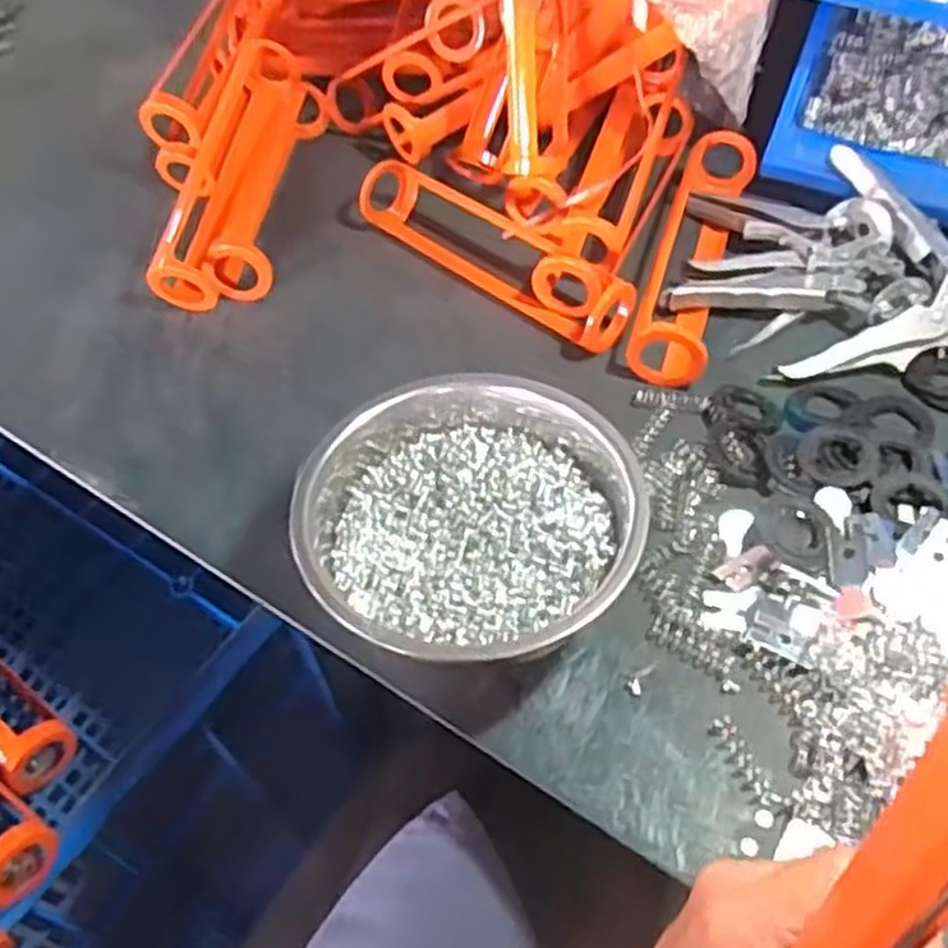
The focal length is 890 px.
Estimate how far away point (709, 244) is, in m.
0.646
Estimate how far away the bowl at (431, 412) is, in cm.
51.0
